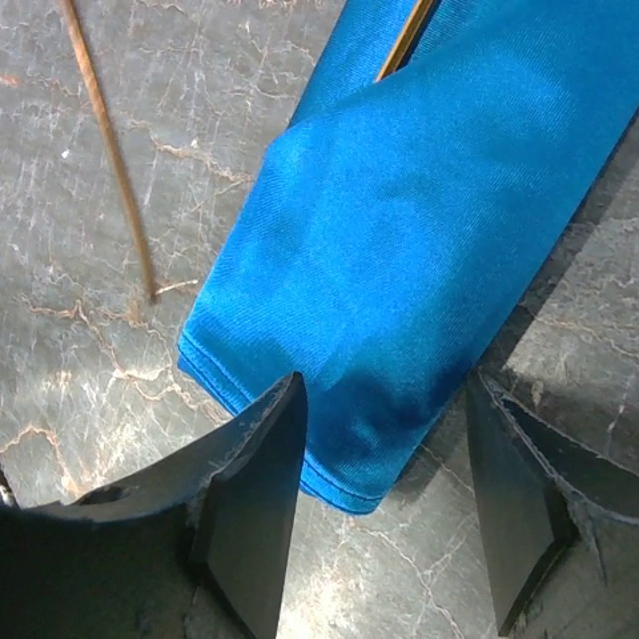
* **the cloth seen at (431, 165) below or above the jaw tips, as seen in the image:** above
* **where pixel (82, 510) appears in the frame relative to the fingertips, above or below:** below
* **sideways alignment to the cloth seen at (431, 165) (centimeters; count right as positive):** 1
